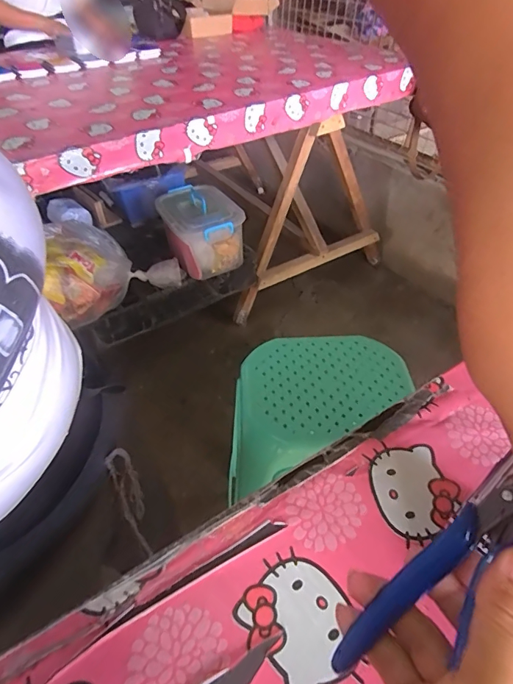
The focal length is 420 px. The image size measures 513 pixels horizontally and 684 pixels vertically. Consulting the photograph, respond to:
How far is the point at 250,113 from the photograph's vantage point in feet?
3.79

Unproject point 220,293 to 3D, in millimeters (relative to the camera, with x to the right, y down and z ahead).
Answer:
(-136, -184, 1596)

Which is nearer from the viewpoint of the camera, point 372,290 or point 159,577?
point 159,577

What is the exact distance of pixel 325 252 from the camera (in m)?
1.74

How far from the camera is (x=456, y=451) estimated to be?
0.39m

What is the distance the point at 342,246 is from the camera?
179.6 cm

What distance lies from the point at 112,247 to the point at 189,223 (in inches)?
10.39

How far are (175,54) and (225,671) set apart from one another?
74.83 inches

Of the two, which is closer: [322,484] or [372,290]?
[322,484]

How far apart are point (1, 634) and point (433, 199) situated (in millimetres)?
1772

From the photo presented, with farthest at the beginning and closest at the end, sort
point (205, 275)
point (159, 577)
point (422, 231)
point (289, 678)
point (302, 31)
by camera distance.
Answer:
point (302, 31) → point (422, 231) → point (205, 275) → point (159, 577) → point (289, 678)

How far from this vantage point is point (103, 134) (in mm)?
1002

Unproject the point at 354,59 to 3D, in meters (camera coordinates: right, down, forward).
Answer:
(0.347, -0.998, 1.476)

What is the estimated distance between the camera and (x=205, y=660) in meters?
0.28

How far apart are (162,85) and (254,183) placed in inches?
55.49

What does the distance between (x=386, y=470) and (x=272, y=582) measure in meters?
0.14

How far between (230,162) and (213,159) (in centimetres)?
10.6

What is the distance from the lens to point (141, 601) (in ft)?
1.00

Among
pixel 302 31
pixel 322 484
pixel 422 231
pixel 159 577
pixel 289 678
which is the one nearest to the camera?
pixel 289 678

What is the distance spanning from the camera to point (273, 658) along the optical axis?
0.28m

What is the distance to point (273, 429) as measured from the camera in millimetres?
725

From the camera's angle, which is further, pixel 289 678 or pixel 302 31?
pixel 302 31

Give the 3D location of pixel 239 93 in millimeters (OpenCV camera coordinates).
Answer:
(-52, -742, 1247)
